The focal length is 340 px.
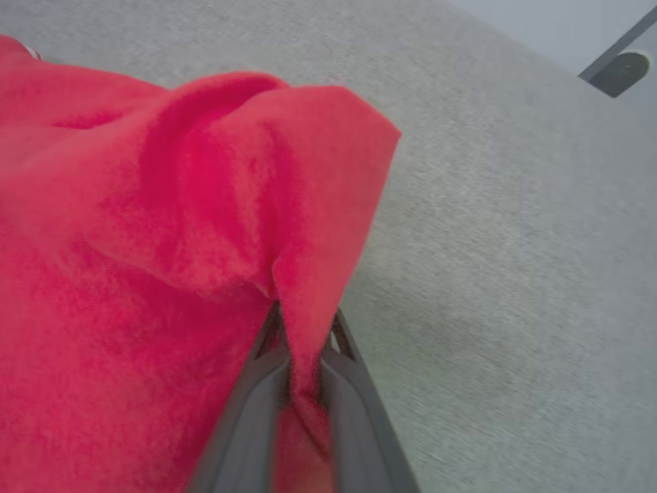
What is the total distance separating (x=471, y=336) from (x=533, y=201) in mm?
89

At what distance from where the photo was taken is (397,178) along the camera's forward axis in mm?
193

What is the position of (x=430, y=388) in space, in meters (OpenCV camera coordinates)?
(0.049, 0.069, 0.166)

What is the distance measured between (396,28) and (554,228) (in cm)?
15.7

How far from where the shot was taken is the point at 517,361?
17.7 cm

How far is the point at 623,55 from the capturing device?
460 mm

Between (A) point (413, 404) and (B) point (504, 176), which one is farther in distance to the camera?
(B) point (504, 176)

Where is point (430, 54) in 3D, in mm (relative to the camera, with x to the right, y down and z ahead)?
(64, -121, 232)

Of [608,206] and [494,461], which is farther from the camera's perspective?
[608,206]

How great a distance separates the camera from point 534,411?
17.2 centimetres

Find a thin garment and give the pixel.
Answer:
[64,276]

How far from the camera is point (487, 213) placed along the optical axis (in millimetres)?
198

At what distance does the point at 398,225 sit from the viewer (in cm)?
18.5

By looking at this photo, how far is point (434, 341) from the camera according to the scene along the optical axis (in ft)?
0.564

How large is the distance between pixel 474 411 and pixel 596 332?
3.31 inches

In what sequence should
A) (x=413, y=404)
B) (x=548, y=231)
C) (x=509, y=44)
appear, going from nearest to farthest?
(x=413, y=404) < (x=548, y=231) < (x=509, y=44)

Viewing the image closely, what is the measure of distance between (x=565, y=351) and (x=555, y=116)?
149 mm

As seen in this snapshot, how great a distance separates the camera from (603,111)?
249 mm
